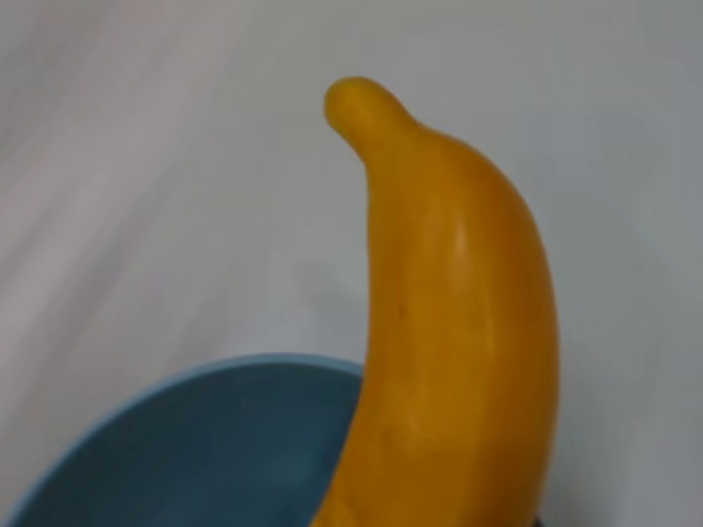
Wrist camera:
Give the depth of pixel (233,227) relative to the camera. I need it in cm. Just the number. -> 32.6
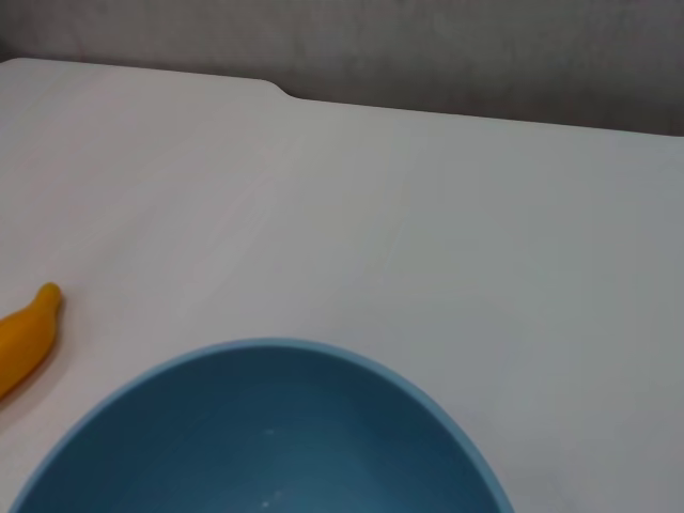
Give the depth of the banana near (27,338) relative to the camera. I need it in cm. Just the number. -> 37.4
